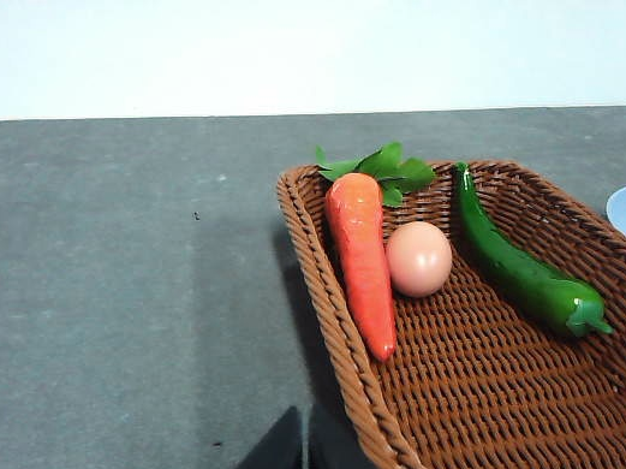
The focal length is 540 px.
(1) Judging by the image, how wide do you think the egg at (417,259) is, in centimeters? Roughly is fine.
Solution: Approx. 4 centimeters
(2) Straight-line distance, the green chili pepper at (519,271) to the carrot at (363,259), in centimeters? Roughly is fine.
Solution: Approx. 10 centimeters
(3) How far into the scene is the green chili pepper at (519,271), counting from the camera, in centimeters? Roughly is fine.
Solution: Approx. 34 centimeters
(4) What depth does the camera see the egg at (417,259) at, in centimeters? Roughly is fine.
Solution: Approx. 34 centimeters
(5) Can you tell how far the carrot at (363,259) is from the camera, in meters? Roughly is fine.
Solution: Approx. 0.33 meters
